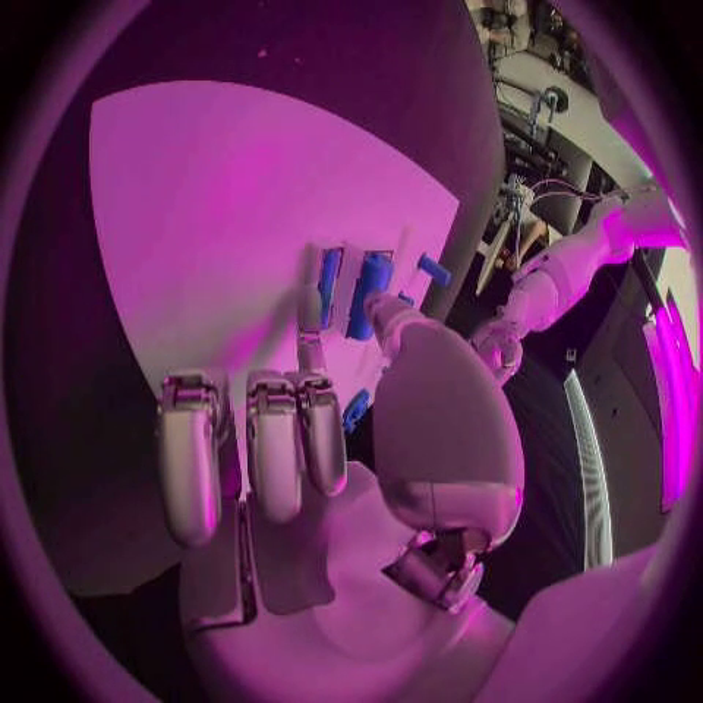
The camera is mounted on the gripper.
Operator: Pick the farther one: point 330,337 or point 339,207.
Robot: Point 330,337
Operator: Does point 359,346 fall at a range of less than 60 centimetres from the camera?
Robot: Yes
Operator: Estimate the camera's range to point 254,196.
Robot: Roughly 8.0 centimetres
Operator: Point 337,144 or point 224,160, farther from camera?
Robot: Point 337,144
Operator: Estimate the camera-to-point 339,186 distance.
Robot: Roughly 11.1 centimetres
